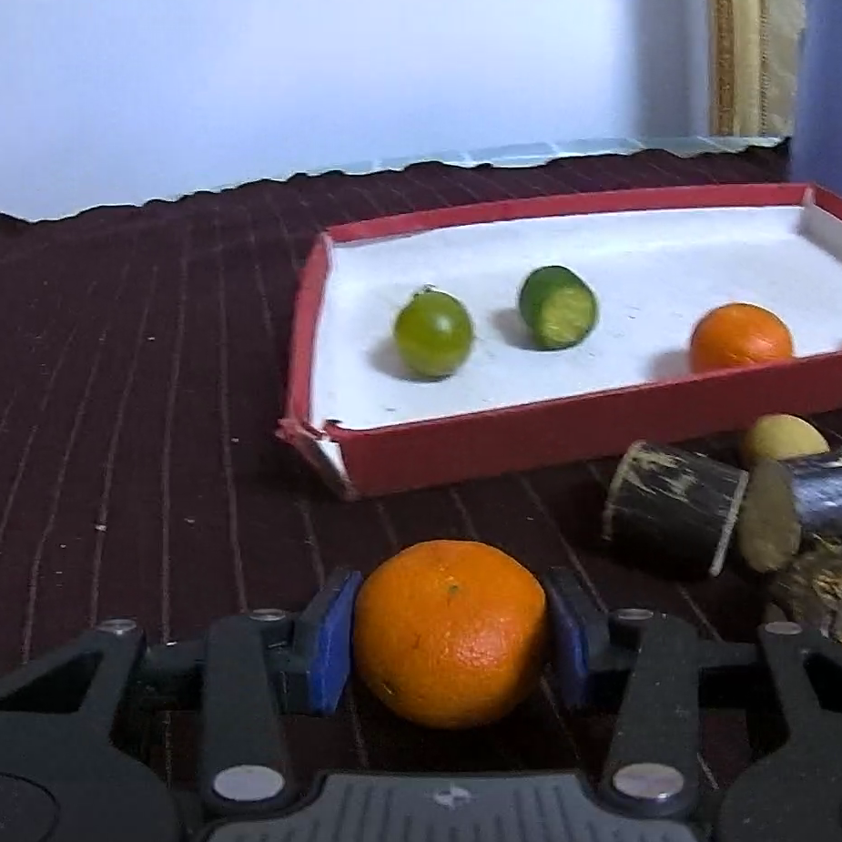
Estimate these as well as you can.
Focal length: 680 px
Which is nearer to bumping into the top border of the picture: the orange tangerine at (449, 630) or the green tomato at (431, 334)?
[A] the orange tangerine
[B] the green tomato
B
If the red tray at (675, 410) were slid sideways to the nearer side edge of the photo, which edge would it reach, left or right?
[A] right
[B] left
A
